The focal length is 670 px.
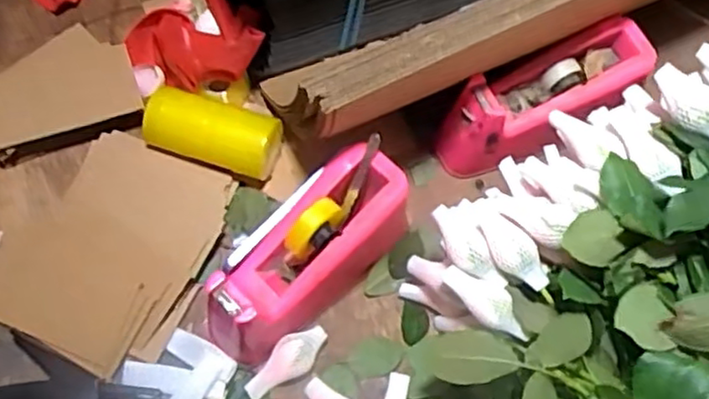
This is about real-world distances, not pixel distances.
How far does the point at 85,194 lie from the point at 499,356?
0.41m

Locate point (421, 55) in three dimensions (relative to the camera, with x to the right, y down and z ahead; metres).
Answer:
(0.052, -0.112, 0.521)

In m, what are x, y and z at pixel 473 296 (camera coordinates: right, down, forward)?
(0.096, 0.078, 0.543)

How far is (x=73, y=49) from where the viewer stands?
27.21 inches

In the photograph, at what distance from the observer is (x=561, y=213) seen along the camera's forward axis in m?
0.51

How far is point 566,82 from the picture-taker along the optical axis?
62.9 centimetres

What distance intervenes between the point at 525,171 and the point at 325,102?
0.18 meters

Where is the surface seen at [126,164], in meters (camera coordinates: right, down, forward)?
(-0.226, -0.035, 0.666)

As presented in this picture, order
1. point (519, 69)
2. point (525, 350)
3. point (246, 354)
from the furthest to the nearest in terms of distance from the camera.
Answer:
point (519, 69)
point (246, 354)
point (525, 350)

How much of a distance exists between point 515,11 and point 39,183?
48.5 centimetres

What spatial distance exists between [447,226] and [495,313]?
8.0 centimetres

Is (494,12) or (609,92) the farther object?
(609,92)

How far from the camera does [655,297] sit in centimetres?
47.4

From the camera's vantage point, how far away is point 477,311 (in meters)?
0.54

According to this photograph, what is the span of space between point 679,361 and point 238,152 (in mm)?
409

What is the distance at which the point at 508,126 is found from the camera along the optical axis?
25.18 inches

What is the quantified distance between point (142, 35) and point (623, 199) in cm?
50.0

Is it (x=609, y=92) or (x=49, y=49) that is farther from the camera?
(x=49, y=49)

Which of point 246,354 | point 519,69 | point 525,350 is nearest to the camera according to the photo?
point 525,350

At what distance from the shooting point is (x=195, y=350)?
59.1 centimetres

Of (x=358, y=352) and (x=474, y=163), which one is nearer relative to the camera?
(x=358, y=352)

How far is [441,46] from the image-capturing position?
0.53 metres

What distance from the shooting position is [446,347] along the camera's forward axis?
53.1cm
